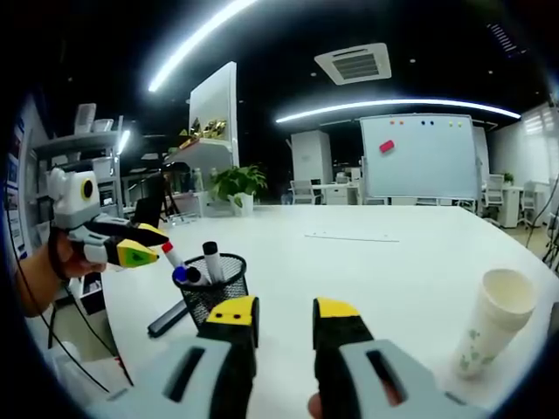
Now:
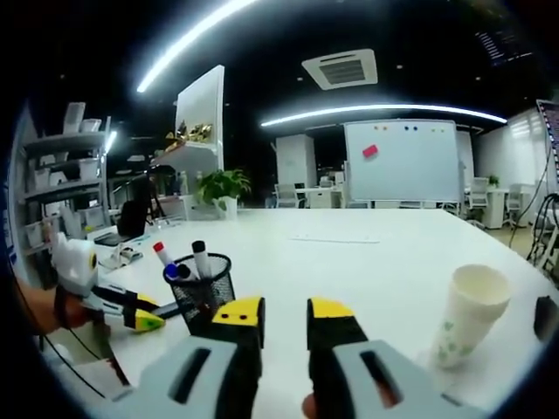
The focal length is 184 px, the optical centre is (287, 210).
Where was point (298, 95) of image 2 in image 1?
[312, 91]
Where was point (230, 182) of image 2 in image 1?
[245, 179]
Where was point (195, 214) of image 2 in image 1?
[210, 211]
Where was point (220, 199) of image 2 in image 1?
[236, 195]
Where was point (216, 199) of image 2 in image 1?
[231, 195]
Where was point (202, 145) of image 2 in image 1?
[216, 141]
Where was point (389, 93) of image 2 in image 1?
[403, 88]
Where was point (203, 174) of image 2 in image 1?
[218, 170]
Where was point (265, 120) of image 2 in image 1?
[280, 116]
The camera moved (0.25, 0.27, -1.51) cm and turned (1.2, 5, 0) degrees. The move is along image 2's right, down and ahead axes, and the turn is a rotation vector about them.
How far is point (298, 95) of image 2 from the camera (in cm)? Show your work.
Match in image 1: (312, 91)
Lens distortion: too large to triangulate
Estimated depth ≈ 311.7 cm
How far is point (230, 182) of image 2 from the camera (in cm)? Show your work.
Match in image 1: (245, 179)
Lens distortion: small
With the camera's turn undone = (245, 179) rotated by (-1.2, -5, 0) degrees = (228, 182)
Shift in x = 228 − 230 = -2 px, too small to triangulate
Estimated depth ≈ 102.2 cm
